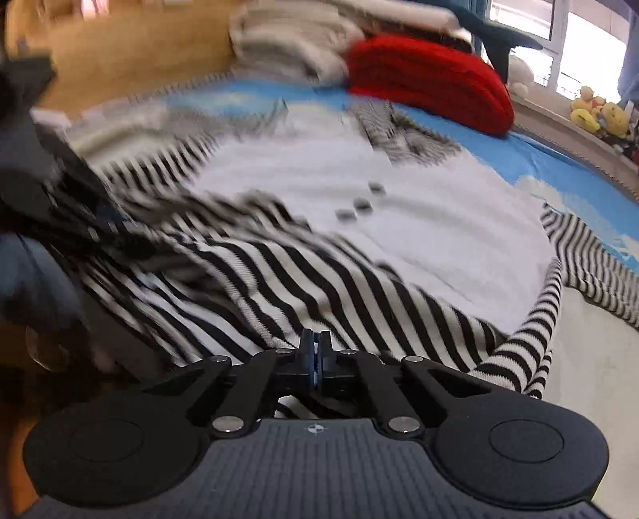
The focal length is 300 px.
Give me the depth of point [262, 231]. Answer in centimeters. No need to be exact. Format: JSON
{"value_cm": 27}
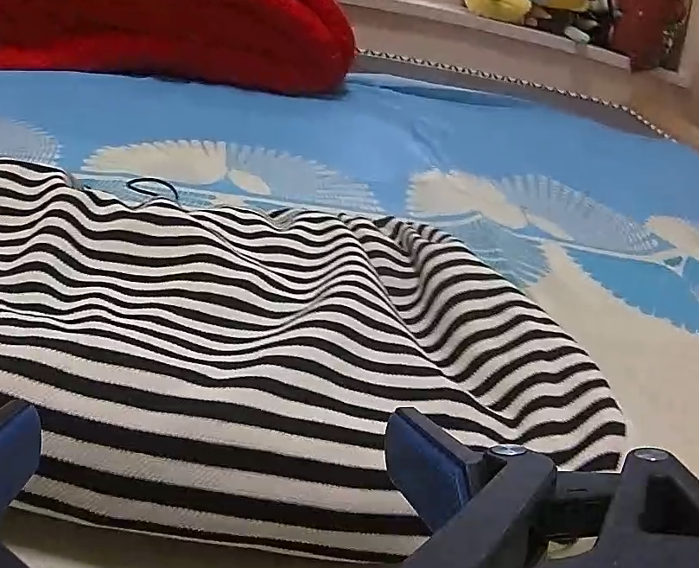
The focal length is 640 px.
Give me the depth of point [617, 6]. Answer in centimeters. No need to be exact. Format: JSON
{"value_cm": 150}
